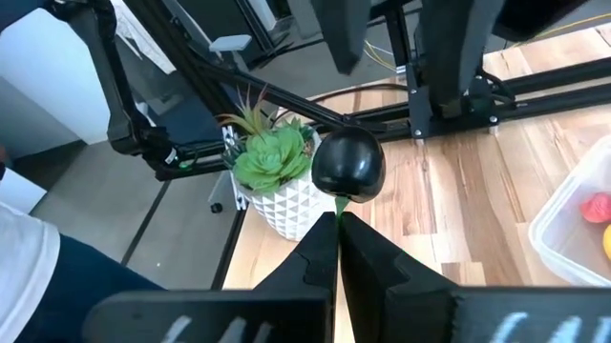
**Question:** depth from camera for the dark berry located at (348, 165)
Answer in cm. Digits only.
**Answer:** 10.5

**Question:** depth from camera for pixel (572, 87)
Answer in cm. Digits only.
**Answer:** 44.8

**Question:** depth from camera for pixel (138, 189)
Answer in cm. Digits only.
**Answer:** 247.8

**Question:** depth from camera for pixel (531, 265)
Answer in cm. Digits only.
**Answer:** 33.2

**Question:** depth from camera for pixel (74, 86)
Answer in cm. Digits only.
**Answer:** 287.8

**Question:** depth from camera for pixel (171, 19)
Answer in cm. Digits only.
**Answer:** 42.0

